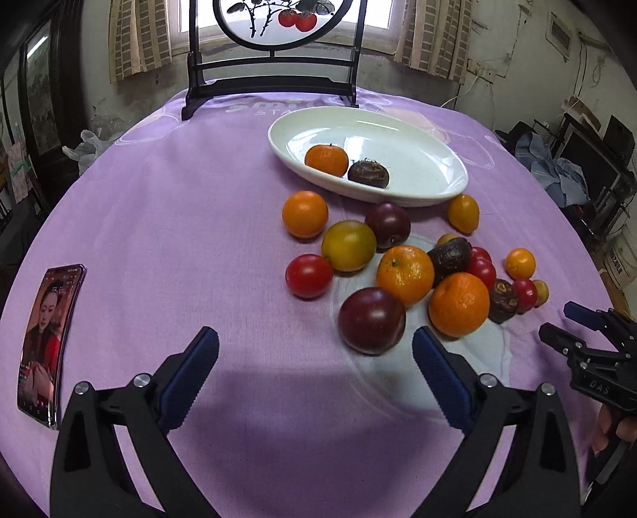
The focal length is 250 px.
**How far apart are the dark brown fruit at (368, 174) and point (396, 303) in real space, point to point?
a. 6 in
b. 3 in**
a

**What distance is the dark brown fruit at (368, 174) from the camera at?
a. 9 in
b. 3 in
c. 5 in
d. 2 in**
a

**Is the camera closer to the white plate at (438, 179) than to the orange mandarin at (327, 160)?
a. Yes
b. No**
b

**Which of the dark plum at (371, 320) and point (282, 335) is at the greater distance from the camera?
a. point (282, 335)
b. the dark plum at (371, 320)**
a

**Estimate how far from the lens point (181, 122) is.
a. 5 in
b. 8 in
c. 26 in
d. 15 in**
d

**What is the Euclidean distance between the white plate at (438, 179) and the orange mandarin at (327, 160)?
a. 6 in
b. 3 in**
a

